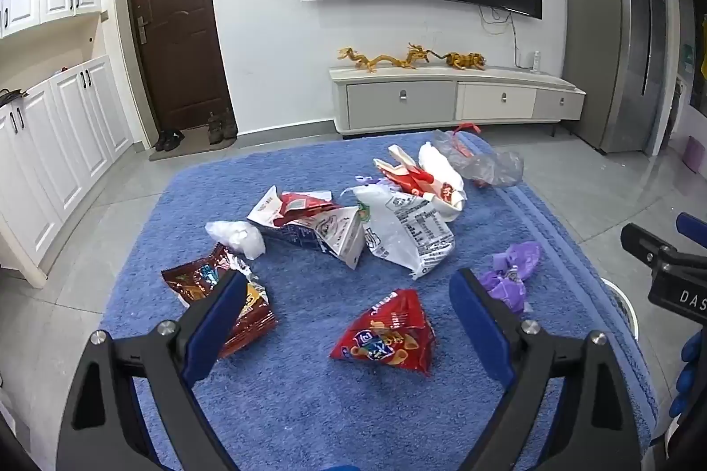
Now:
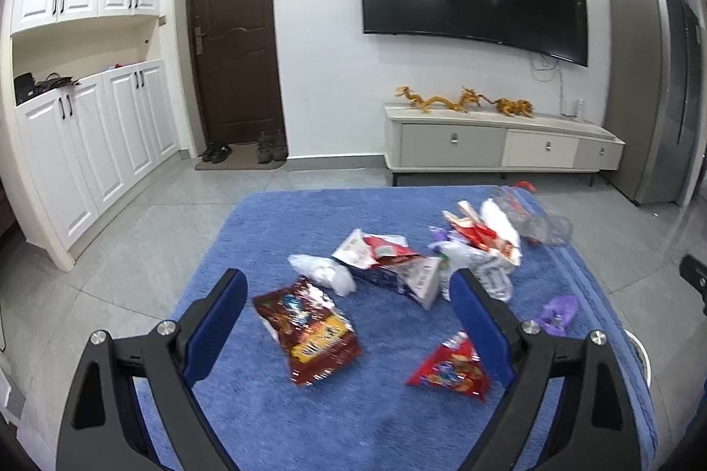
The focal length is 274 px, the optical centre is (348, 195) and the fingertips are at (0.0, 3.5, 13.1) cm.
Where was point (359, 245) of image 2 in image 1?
[274, 203]
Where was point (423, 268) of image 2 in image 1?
[343, 220]
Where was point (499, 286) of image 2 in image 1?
[437, 235]
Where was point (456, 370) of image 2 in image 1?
[385, 340]
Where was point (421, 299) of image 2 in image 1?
[341, 256]
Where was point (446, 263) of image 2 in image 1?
[365, 211]
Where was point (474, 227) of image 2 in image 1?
[409, 174]
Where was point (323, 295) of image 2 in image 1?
[239, 262]
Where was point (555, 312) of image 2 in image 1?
[509, 262]
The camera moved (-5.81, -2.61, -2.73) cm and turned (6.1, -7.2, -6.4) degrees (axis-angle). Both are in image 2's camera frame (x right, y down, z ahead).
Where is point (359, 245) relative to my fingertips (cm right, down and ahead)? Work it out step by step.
Match in image 1: (274, 203)
Lens distortion: small
Without the rotation = (274, 203) rotated by (-6.1, 7.2, 6.4) degrees = (307, 226)
Shift in x = 307 - 359 = -52 px
Pixels from centre = 307 - 348 = -41 px
Depth = (focal length * move right - pixels from centre * move ahead) / shift = (274 * (-5.81) - (-41) * (-2.73)) / (-52) = (-1591.94 - 111.93) / (-52) = -1703.87 / (-52) = 32.8 cm
Right of the camera = (x - centre x) * depth / focal length = (359 - 348) * 32.8 / 274 = 1.3 cm
Down from the camera = (y - centre y) * depth / focal length = (245 - 195) * 32.8 / 274 = 6.0 cm
Offset = (right, down, depth) - fingertips = (1.3, 6.0, 32.8) - (0.0, 3.5, 13.1) = (1.3, 2.5, 19.7) cm
Between the fingers? no
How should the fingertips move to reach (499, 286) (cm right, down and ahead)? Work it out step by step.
Match in image 1: (437, 235)
Lens distortion: too large to triangulate
Depth by eye ~ 25.1 cm
Right of the camera ~ 16.4 cm
Down from the camera ~ 9.8 cm
Offset = (right, down, depth) - fingertips = (16.4, 9.8, 25.1) - (0.0, 3.5, 13.1) = (16.4, 6.3, 12.0) cm
Between the fingers? no
